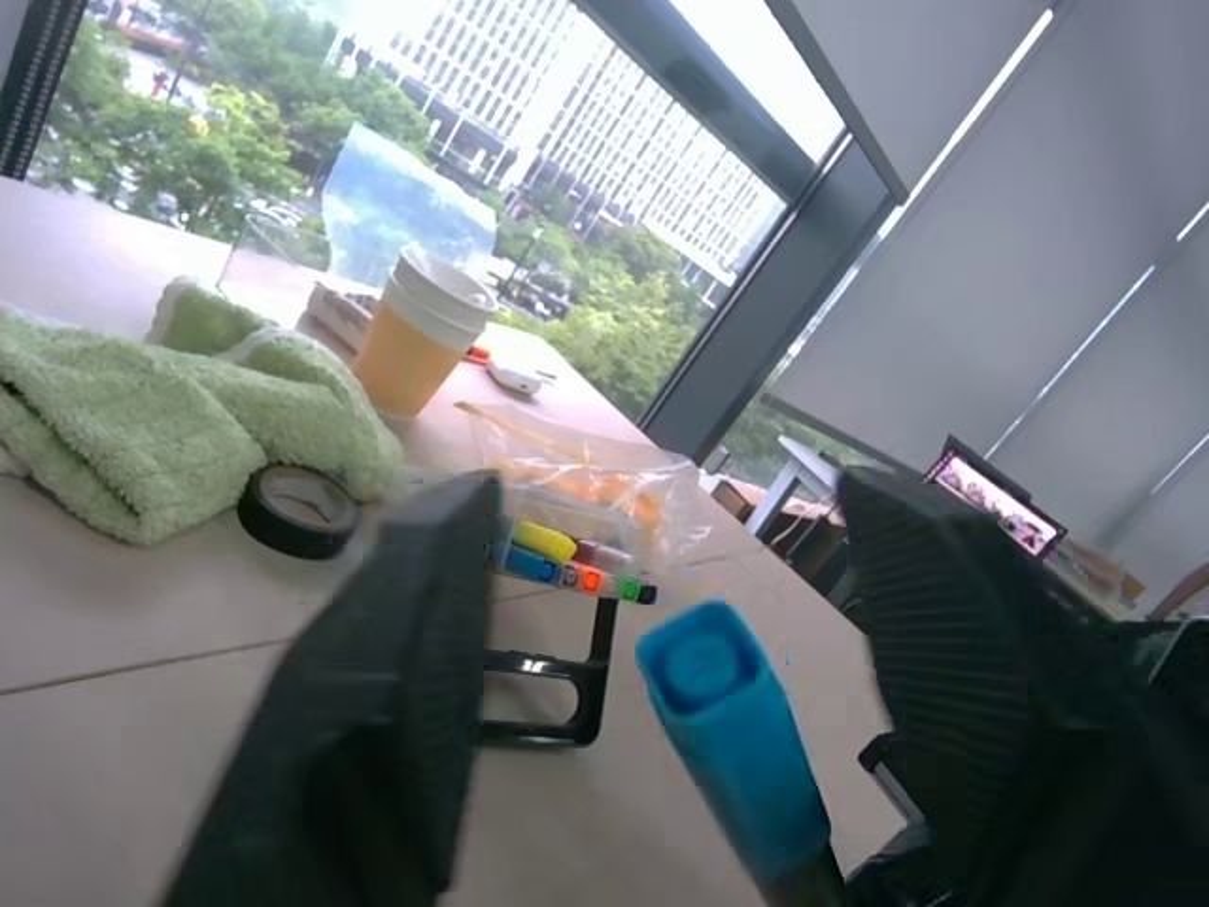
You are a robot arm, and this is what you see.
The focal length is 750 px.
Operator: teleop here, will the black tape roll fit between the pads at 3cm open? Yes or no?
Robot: no
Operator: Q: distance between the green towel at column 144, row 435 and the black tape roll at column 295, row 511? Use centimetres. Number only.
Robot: 7.2
